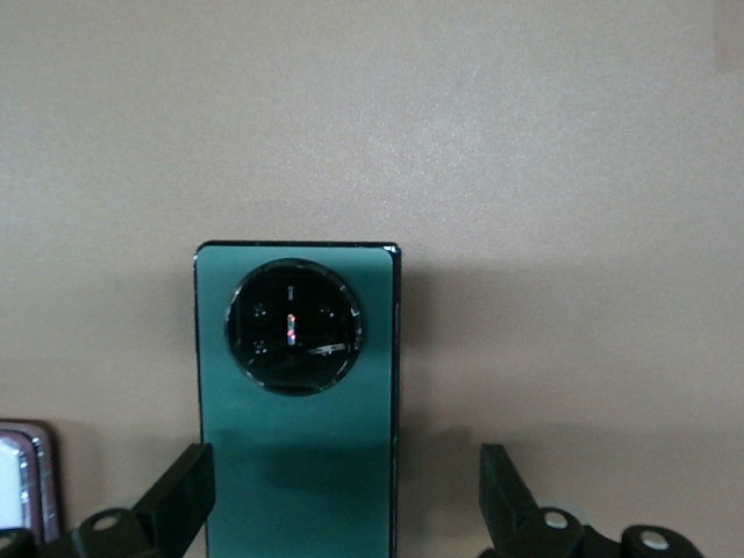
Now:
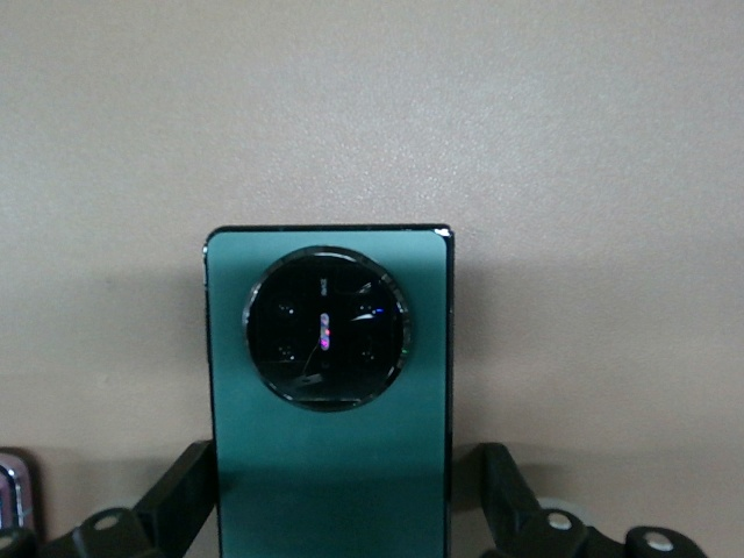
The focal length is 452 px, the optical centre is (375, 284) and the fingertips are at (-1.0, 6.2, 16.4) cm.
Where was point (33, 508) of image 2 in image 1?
[52, 472]
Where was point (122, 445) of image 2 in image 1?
[127, 421]
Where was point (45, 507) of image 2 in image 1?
[63, 471]
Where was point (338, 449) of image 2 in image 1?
[303, 426]
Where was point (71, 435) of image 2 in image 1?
[84, 411]
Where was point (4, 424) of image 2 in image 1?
[29, 401]
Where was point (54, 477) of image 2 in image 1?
[70, 445]
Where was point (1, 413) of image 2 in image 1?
[27, 391]
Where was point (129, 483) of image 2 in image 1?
[133, 452]
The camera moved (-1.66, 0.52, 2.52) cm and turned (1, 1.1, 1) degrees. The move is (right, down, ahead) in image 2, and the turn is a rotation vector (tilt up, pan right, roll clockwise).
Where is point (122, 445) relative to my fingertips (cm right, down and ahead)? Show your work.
Same point in image 1: (127, 421)
Lens distortion: small
Corrected for the turn = (127, 421) rotated by (-1, -1.1, -1) degrees = (117, 436)
Parallax in y = 436 − 445 = -9 px, too small to triangulate
Depth ≈ 14.5 cm
Right of the camera ≈ -8.2 cm
Down from the camera ≈ 5.3 cm
From the fingertips = (right, down, depth) − fingertips = (-8.2, 5.3, 14.5) − (-1.0, 6.2, 16.4) = (-7.2, -0.9, -1.9) cm
Is that point where the fingertips would close? no
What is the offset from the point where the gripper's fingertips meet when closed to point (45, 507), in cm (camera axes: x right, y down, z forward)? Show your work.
Same point in image 1: (63, 471)
Lens distortion: small
Corrected for the turn = (63, 471) rotated by (-1, -1.1, -1) degrees = (51, 489)
Parallax in y = 489 − 507 = -18 px
Pixels from centre = 489 − 284 = 205 px
Depth = (focal length × move down − pixels from centre × move ahead) ÷ parallax = (452 × 0.52 − 205 × 2.52) ÷ (-18) = (235.04 − 516.6) ÷ (-18) = -281.56 ÷ (-18) = 15.6 cm
Right of the camera = (x − centre x) × depth ÷ focal length = (45 − 375) × 15.6 ÷ 452 = -11.4 cm
Down from the camera = (y − centre y) × depth ÷ focal length = (507 − 284) × 15.6 ÷ 452 = 7.7 cm
From the fingertips = (right, down, depth) − fingertips = (-11.4, 7.7, 15.6) − (-1.0, 6.2, 16.4) = (-10.4, 1.5, -0.8) cm
Is that point where the fingertips would close? no
